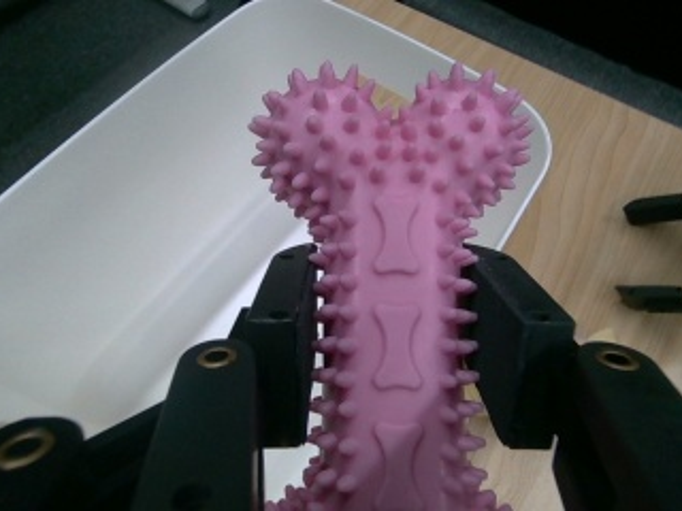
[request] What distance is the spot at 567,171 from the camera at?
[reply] Somewhere near 375 millimetres.
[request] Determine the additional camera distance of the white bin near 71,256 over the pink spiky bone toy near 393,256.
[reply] The white bin near 71,256 is 157 millimetres farther back.
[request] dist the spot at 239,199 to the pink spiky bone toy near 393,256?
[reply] ~270 millimetres
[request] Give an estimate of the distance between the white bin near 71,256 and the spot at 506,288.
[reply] Roughly 233 millimetres.
